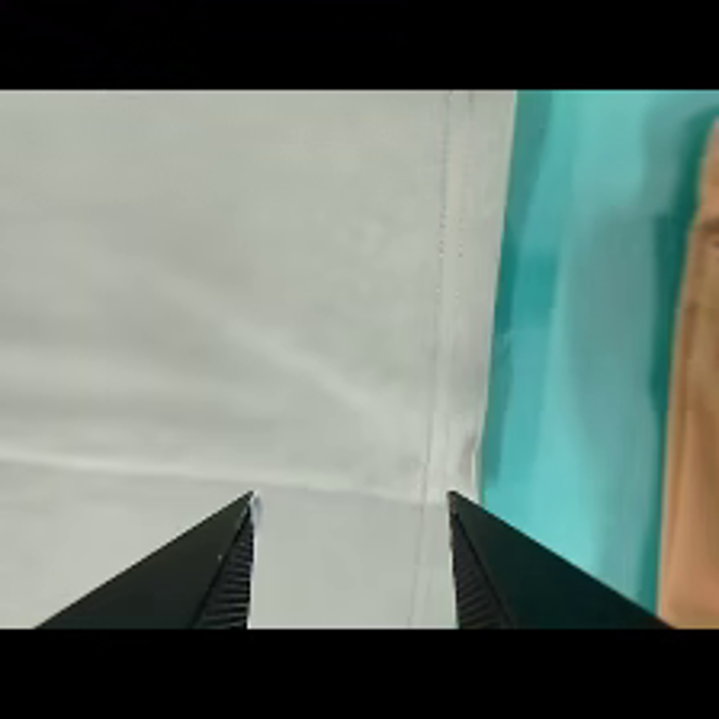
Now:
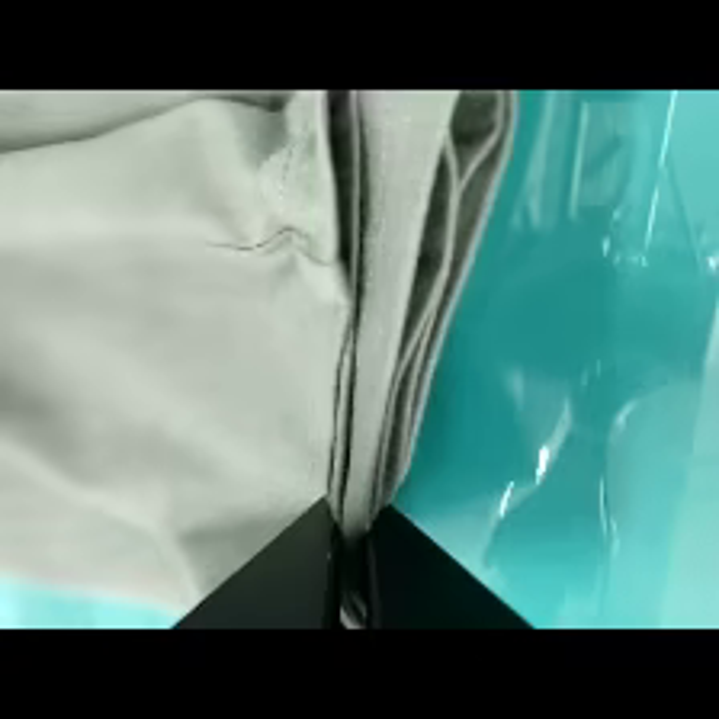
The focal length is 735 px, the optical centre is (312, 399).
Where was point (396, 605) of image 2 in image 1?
on the gripper
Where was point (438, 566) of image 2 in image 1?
on the gripper
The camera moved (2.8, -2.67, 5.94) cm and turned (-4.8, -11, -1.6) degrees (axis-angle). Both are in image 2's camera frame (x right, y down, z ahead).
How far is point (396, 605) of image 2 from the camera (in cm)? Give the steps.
Same point in image 1: it moves with the camera, so can't triangulate
Depth by eye ≈ 11.2 cm
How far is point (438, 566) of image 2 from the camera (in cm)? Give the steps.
Same point in image 1: it moves with the camera, so can't triangulate
Depth by eye ≈ 12.4 cm
